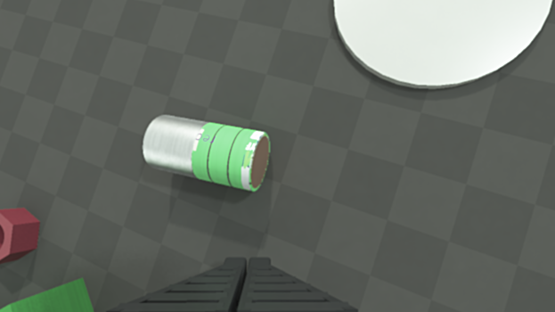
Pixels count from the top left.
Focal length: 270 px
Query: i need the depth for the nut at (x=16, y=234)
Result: 14.1 centimetres
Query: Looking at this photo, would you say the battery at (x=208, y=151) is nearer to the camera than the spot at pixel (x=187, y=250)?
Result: Yes
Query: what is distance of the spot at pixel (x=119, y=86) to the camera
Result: 15.2 centimetres
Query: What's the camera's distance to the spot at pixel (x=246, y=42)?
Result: 13.8 centimetres
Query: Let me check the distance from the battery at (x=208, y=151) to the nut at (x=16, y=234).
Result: 12.4 centimetres
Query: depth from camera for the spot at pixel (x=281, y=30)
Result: 13.5 centimetres
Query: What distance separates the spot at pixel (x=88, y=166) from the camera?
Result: 15.0 centimetres
